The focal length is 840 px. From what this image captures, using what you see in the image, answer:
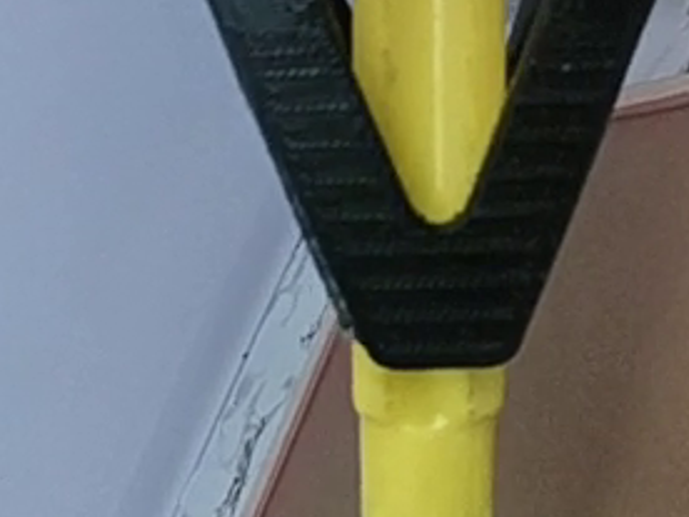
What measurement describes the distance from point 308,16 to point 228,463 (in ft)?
1.837

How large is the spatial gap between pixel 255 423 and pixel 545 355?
0.271 metres

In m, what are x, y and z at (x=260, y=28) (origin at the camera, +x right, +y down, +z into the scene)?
(-0.008, -0.021, 0.076)

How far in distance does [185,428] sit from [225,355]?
0.068m

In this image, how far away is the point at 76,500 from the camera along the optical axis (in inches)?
24.34

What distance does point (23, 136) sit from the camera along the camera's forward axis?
1.964ft

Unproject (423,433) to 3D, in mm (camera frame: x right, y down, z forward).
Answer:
(8, 19, 89)

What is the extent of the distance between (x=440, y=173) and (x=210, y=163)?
24.20 inches

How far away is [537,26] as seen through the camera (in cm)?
7.6

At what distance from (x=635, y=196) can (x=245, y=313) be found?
384 millimetres

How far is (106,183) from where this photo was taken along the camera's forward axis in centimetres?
63.4

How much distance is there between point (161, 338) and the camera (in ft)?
2.157

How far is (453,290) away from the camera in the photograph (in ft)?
0.275

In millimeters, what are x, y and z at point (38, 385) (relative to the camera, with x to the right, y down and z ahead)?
(-230, 99, 605)

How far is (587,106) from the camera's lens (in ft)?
0.257

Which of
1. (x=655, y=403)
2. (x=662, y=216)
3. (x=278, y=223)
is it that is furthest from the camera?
(x=278, y=223)

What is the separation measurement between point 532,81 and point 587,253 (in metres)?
0.339

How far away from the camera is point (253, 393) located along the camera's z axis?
0.623 meters

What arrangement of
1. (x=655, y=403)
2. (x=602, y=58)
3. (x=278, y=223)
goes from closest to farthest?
1. (x=602, y=58)
2. (x=655, y=403)
3. (x=278, y=223)

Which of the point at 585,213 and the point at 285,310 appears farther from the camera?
the point at 285,310

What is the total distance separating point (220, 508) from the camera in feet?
1.900

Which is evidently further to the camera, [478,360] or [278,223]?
[278,223]

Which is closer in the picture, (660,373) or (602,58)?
(602,58)
